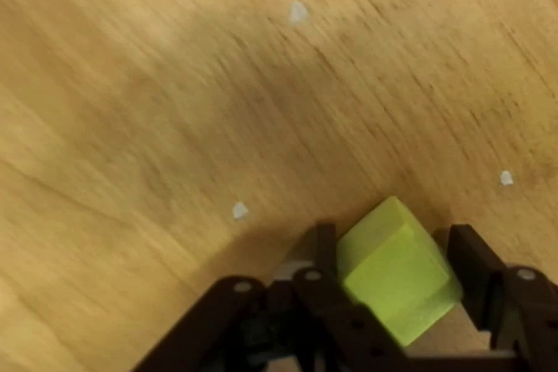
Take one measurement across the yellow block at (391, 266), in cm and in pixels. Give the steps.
Real size ≈ 4.3 cm
Edges: (355, 224), (437, 320)
Apparent size = sqrt((437 - 355)^2 + (320 - 224)^2) = 126 px
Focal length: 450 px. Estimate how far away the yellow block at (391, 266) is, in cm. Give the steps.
Distance = focal length * real size / apparent size = 450 * 4.3 / 126 = 15.4 cm
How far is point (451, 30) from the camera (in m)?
0.155
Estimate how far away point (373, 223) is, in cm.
15.7
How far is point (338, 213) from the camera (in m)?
0.168
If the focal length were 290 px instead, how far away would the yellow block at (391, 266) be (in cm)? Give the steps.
Distance = focal length * real size / apparent size = 290 * 4.3 / 126 = 9.9 cm
